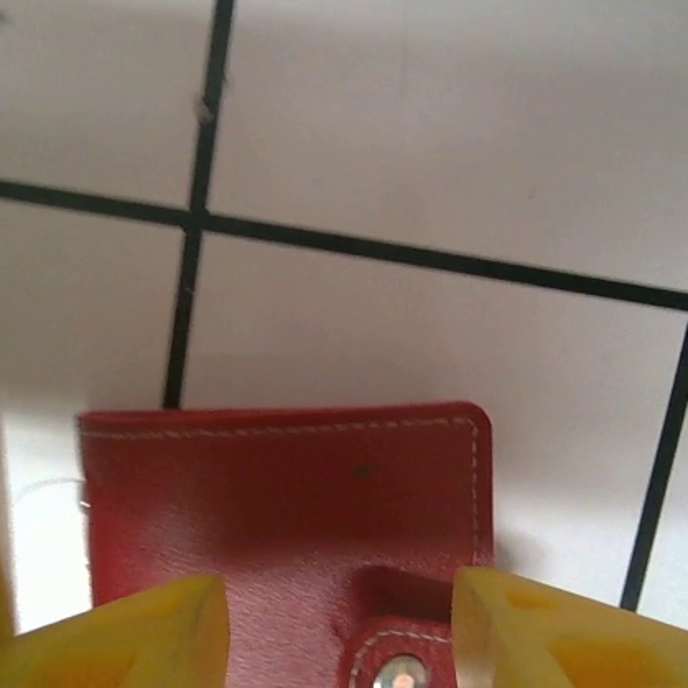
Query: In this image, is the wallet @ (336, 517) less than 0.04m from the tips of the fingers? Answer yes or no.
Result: Yes.
